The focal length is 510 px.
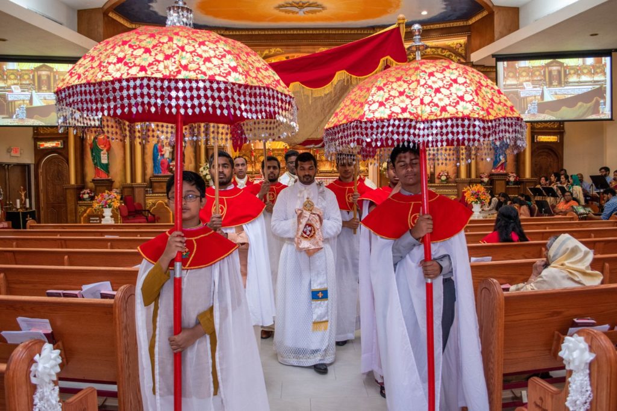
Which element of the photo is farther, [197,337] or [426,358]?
[426,358]

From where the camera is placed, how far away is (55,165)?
1622cm

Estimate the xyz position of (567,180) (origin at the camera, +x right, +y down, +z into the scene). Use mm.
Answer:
(7016, -668, 13891)

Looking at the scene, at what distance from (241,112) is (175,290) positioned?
0.88 metres

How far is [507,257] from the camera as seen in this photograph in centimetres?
506

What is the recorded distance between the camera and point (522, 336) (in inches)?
119

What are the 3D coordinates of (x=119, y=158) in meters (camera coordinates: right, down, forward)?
(-5.41, -1.35, 14.72)

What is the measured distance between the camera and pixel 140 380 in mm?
2754

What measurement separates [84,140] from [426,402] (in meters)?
14.3

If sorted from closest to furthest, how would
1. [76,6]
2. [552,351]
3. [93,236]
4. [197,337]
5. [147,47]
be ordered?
1. [147,47]
2. [197,337]
3. [552,351]
4. [93,236]
5. [76,6]

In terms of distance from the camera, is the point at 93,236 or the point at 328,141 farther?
the point at 93,236

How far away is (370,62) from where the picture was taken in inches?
190

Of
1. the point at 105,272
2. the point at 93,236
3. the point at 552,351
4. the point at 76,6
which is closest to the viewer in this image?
the point at 552,351

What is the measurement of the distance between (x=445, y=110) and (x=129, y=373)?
86.1 inches

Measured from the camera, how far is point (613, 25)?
36.4 feet

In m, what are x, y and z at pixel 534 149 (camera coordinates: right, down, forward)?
(7.55, -1.87, 17.14)

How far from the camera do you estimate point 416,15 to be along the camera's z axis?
569 inches

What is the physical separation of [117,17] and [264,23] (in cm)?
403

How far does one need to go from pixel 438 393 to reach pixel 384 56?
120 inches

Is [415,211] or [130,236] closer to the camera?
[415,211]

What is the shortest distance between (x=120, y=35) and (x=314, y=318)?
2.94 metres

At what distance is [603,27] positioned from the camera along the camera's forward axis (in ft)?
36.8

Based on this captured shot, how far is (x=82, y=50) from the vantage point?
1249 cm
